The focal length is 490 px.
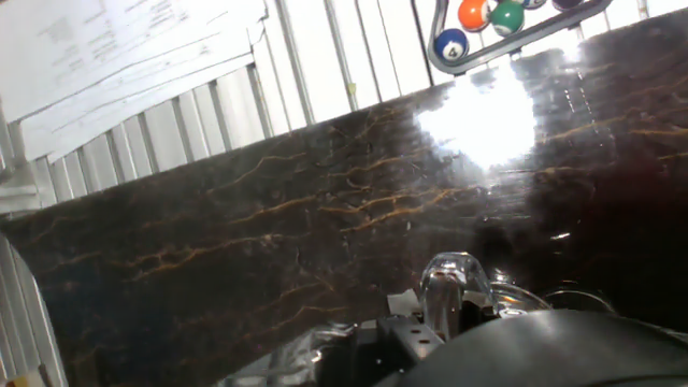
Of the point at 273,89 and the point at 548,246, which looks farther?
the point at 273,89

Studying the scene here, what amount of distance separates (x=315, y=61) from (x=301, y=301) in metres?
0.227

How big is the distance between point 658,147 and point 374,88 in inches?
8.79

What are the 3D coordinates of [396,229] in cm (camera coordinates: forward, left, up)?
(43.1, -4.0, -2.9)

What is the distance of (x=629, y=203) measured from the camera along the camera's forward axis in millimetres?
367

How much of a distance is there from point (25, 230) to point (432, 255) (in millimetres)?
478

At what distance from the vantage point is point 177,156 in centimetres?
50.5

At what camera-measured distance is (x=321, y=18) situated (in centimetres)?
43.7

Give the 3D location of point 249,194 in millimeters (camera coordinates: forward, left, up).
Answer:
(477, 99, 3)

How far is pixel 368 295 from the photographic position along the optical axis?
0.447 m

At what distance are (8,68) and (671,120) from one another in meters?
0.673

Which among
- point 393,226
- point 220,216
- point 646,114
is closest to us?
point 646,114

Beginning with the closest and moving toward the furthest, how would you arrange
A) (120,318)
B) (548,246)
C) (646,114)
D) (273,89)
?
(646,114) < (548,246) < (273,89) < (120,318)

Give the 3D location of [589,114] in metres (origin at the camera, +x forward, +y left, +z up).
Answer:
(0.369, -0.180, 0.062)

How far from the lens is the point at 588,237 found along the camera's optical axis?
379mm

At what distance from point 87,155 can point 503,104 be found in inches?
17.41

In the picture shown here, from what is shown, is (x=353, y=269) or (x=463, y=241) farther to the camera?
(x=353, y=269)

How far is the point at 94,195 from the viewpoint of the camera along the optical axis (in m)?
0.546

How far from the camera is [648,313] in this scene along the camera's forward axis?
0.371 meters

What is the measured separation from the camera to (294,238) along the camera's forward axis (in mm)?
466

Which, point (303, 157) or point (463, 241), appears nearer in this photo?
point (463, 241)

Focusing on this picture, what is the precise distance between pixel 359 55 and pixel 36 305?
1.643ft

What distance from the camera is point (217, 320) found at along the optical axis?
0.507 m
